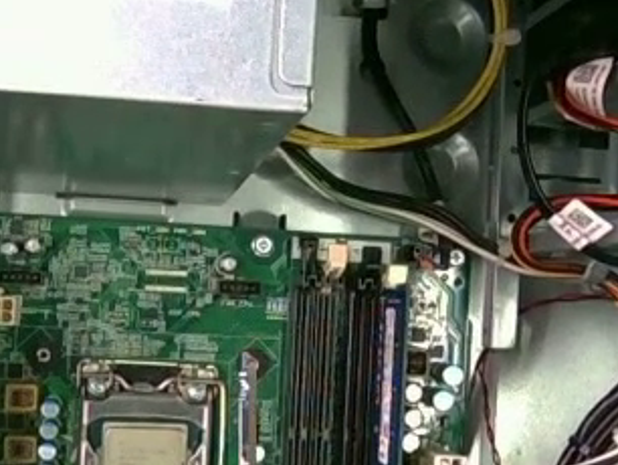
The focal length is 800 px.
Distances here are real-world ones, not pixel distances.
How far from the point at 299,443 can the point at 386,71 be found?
0.476 feet

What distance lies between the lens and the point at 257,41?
0.15 m

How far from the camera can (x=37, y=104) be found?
15.1 centimetres

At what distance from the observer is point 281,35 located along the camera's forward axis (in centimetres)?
15.3

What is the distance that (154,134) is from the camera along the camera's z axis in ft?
0.58

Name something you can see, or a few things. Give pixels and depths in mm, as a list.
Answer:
- board (168, 267): 285 mm

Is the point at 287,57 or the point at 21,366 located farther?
the point at 21,366

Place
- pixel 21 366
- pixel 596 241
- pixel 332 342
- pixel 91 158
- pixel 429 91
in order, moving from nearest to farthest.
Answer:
pixel 91 158, pixel 596 241, pixel 21 366, pixel 332 342, pixel 429 91

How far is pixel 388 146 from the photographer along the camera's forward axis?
11.13 inches

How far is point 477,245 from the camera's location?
0.980ft

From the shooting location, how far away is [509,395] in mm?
323

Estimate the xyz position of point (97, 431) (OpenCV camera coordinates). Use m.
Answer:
(-0.074, 0.070, 0.270)

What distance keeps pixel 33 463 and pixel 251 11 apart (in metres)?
0.19

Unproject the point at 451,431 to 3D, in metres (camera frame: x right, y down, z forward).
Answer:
(0.052, 0.074, 0.298)

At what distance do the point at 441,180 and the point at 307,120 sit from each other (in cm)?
5.7

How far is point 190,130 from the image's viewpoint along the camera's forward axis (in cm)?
17.3

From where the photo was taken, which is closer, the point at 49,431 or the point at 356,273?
the point at 49,431

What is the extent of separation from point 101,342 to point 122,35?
0.511 feet
